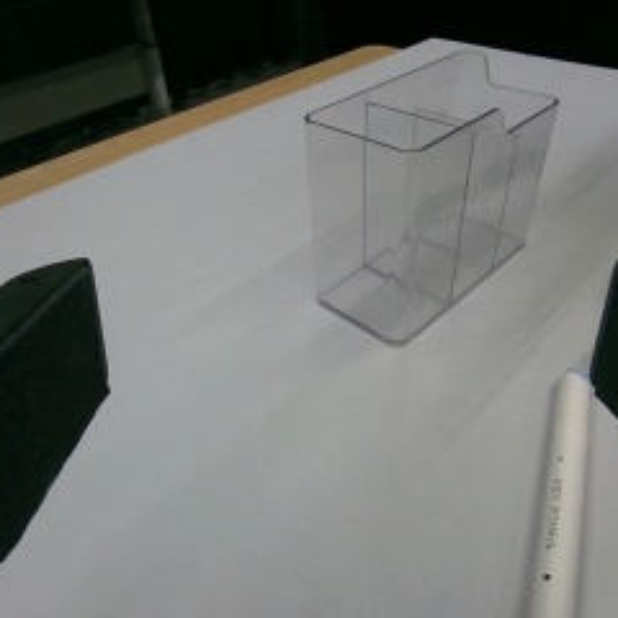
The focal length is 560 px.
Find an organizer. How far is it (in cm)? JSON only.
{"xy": [431, 194], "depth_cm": 23.1}
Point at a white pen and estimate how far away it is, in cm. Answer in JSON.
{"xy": [557, 513], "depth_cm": 19.2}
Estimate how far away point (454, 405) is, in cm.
24.6
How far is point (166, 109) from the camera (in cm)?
187.6
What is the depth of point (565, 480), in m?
0.201
